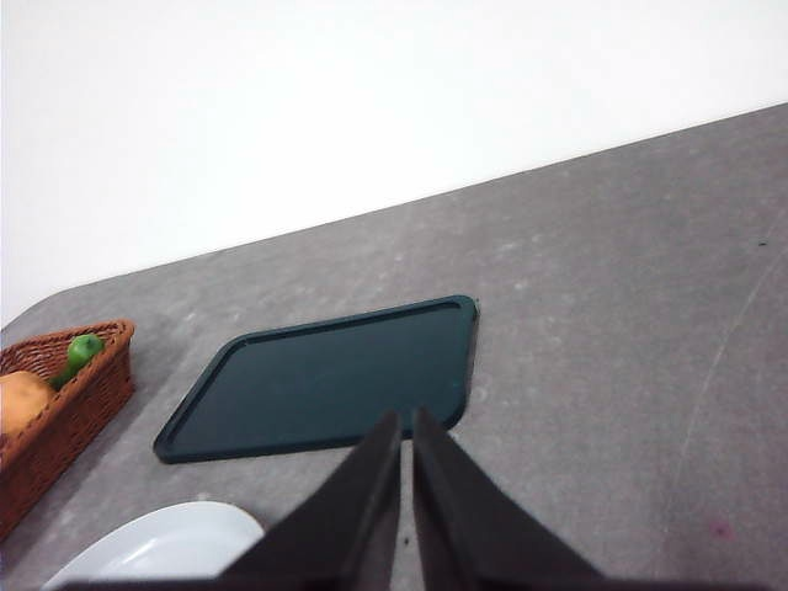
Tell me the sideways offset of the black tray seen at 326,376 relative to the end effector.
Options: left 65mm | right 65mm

left 65mm

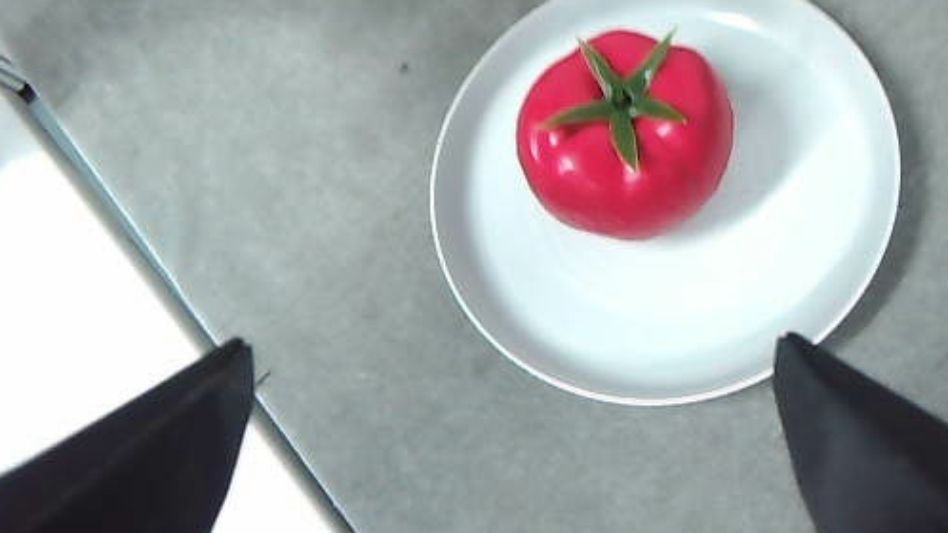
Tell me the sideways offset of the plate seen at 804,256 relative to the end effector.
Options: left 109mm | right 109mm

right 109mm

